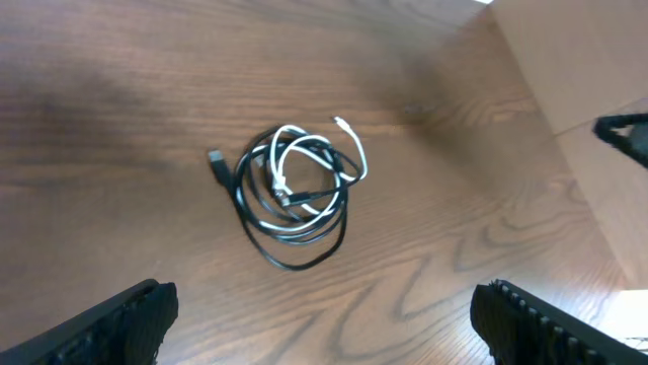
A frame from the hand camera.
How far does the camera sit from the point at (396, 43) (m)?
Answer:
0.598m
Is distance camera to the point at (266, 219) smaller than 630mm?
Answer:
Yes
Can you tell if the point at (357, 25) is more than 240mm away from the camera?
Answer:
Yes
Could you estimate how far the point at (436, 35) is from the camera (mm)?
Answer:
689mm
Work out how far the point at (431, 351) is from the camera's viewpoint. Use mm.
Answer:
406mm
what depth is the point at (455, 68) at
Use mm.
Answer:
685mm
